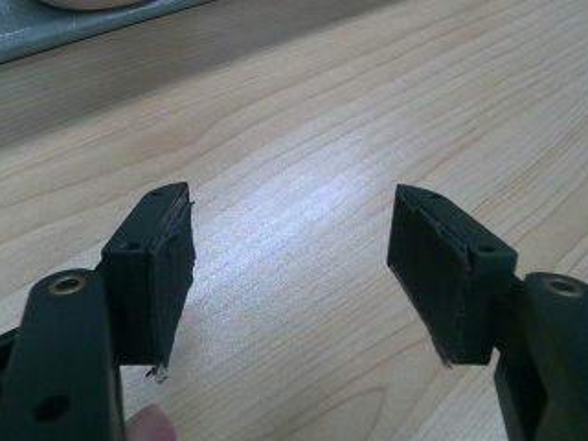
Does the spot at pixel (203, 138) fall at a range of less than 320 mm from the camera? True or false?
True.
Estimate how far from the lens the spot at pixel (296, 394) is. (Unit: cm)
About 13 cm.
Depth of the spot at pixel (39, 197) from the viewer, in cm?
About 14 cm.
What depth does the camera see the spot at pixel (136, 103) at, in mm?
About 172 mm.
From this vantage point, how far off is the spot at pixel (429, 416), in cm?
About 14 cm.
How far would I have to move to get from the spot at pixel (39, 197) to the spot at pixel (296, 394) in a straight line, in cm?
About 12 cm.
